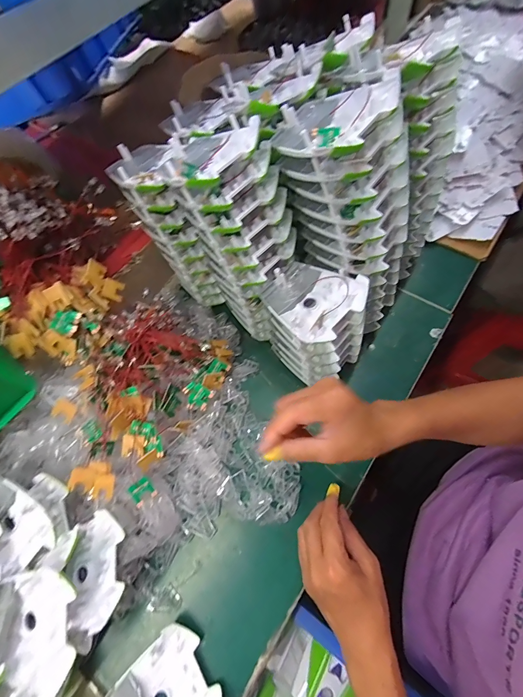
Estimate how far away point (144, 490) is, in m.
0.374
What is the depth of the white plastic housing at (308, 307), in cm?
38.4
